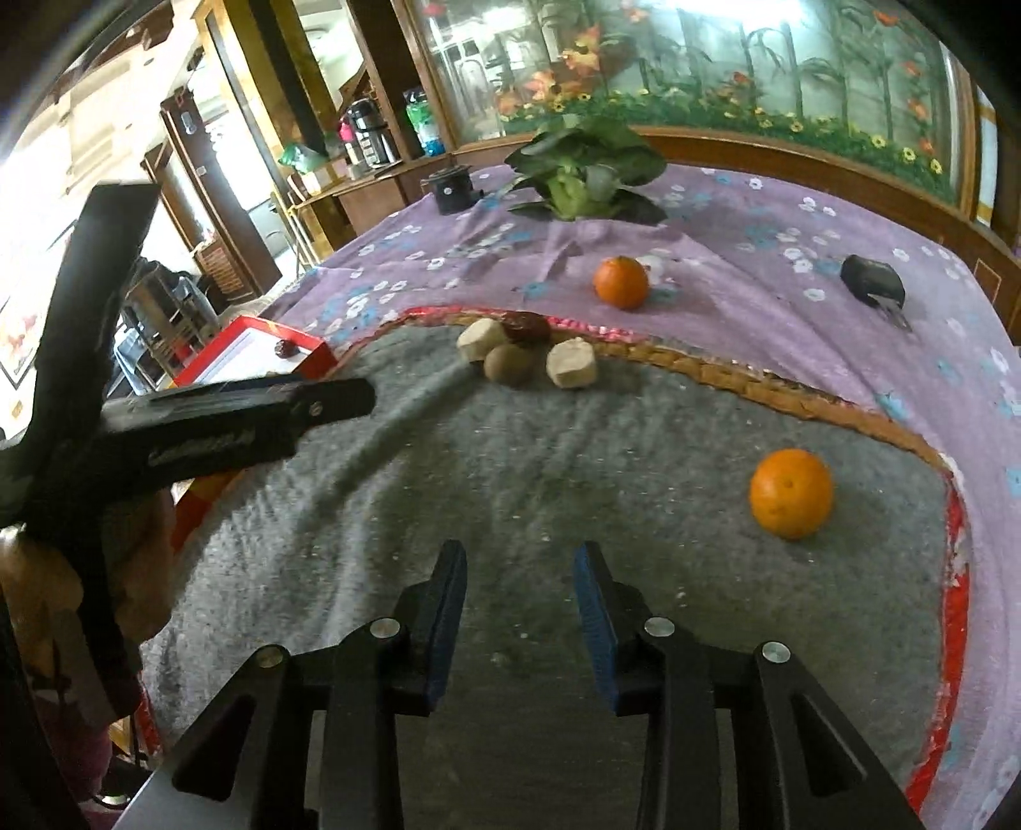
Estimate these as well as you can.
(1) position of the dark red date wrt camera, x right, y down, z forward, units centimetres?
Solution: (0.7, -7.0, 20.9)
